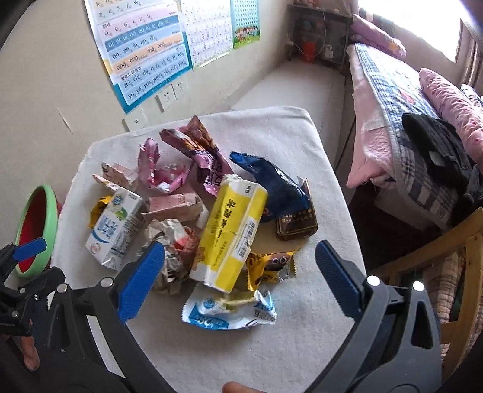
Determine whether the yellow wrapper located at [228, 234] is narrower than 10 cm. Write 1 for yes and 0 for no.
1
